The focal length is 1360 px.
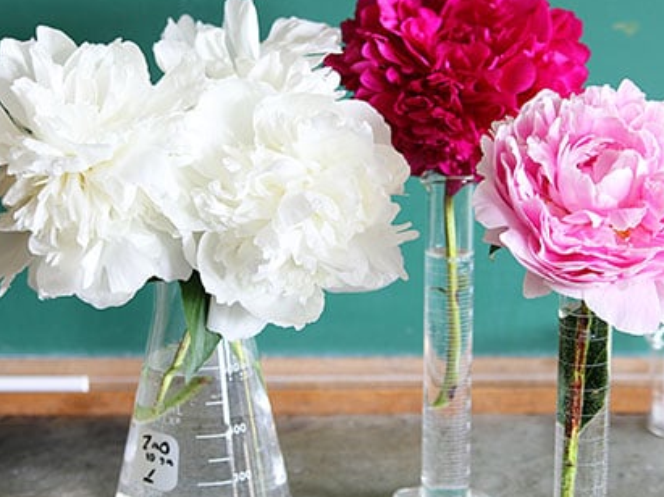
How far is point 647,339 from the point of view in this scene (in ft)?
4.46

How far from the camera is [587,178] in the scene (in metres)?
0.81

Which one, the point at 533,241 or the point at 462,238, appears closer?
the point at 533,241

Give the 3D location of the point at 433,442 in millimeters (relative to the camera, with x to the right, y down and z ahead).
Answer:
(84, 160, 1114)

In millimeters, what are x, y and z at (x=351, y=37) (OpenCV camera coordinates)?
(14, -156, 1015)

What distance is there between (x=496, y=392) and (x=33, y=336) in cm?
47

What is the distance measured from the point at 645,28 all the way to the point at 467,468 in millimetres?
465

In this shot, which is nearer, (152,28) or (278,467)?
(278,467)

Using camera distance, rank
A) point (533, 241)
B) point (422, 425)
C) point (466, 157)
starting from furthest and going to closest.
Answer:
point (422, 425), point (466, 157), point (533, 241)

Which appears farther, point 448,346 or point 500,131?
point 448,346

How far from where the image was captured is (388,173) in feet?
3.01

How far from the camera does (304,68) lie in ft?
3.09

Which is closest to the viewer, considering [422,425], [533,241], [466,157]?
[533,241]

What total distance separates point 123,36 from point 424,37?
0.45m

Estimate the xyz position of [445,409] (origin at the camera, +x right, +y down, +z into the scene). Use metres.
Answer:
(0.09, 0.13, 1.10)

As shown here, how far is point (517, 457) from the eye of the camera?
1256mm

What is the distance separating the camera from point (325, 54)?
103 cm

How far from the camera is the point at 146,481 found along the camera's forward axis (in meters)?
1.03

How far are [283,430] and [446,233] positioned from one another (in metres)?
0.35

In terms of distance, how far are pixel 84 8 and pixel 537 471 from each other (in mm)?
611

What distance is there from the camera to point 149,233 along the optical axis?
91cm

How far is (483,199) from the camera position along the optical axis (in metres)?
0.86

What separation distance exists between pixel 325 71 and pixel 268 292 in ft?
0.54
